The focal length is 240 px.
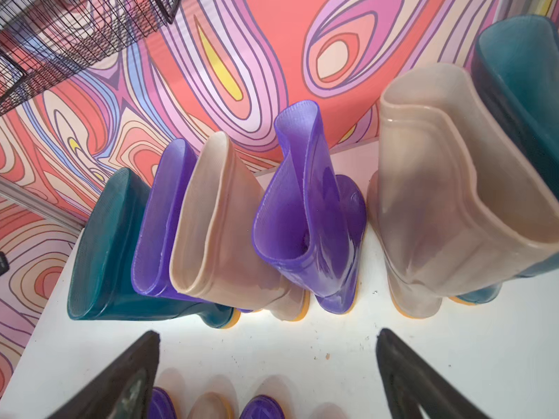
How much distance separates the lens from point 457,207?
0.498 ft

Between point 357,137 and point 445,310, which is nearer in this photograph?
point 445,310

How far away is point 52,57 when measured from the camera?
0.417 meters

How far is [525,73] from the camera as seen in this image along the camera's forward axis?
0.610 ft

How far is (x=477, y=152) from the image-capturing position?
0.161m

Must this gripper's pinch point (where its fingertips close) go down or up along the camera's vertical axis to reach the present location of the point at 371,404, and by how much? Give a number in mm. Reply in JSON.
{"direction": "down", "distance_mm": 189}

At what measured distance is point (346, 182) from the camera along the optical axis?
1.487 feet

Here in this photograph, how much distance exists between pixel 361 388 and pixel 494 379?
6.03 inches

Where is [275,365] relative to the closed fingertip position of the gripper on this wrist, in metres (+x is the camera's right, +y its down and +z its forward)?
(-0.003, 0.183, 0.281)

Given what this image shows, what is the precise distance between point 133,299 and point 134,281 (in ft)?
0.187

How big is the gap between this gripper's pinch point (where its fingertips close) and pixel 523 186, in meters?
0.155

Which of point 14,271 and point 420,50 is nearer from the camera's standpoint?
point 420,50

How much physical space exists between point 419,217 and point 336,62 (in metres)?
0.345

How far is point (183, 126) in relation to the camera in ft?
1.775

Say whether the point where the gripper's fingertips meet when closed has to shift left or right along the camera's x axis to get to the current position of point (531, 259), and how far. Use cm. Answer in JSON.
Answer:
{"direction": "right", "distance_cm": 13.0}

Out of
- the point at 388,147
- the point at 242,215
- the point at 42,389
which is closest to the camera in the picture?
the point at 388,147

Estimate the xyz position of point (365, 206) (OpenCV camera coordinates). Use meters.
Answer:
(0.162, -0.005, 0.452)

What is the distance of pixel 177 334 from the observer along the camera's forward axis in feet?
1.516

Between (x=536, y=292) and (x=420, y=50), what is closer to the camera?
(x=536, y=292)

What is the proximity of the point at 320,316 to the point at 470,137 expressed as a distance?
0.314m

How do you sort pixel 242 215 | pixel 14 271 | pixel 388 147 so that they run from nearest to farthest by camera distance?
pixel 388 147 < pixel 242 215 < pixel 14 271

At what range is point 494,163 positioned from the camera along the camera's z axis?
15.0 cm

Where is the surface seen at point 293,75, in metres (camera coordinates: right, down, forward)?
(0.027, -0.244, 0.458)

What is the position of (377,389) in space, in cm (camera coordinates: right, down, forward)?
(13.1, 22.6, 32.3)

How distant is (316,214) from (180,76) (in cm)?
43.3

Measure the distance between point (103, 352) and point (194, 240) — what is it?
49.9 centimetres

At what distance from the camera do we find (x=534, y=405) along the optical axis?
274mm
